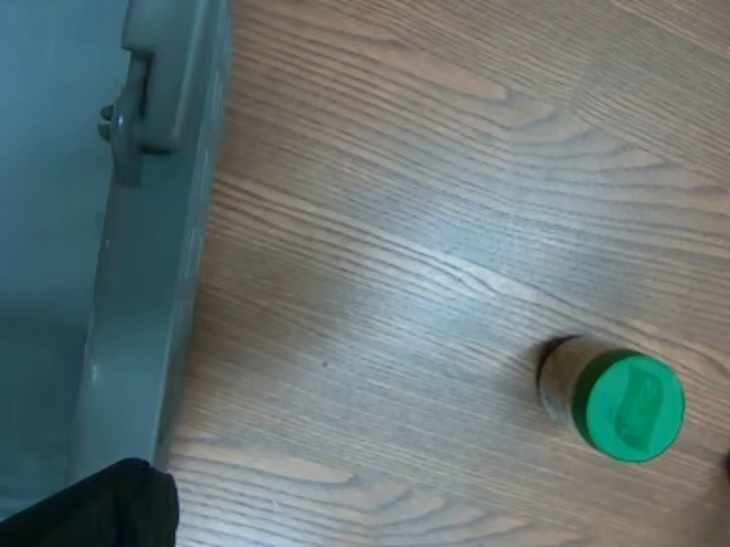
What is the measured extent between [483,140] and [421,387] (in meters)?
0.176

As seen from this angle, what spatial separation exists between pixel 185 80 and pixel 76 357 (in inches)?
12.33

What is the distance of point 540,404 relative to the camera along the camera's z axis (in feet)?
1.399

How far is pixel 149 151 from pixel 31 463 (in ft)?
1.095

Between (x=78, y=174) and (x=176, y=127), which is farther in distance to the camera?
(x=78, y=174)

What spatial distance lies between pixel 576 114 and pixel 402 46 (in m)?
0.130

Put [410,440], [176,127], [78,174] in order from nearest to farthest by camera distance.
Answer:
[176,127], [78,174], [410,440]

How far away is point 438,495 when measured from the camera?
42.5 centimetres

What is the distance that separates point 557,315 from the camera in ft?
1.393

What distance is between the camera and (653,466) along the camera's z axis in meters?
0.434

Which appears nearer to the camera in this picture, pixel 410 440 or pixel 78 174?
pixel 78 174

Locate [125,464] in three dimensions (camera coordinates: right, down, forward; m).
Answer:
(-0.034, 0.028, 0.095)

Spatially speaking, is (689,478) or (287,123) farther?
(689,478)

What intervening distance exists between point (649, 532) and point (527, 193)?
275 mm

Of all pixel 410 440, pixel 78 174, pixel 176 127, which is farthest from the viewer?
pixel 410 440

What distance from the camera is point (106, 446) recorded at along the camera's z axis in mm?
142

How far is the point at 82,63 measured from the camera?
394 millimetres

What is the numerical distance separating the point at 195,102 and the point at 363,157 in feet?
0.932

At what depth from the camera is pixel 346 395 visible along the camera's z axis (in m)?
0.418

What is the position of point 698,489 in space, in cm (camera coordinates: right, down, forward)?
(25.7, 16.7, 43.7)

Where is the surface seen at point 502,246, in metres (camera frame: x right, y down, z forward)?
(0.097, -0.019, 0.420)

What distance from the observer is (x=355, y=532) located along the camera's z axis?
0.422 metres

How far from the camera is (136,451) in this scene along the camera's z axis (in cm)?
14.2
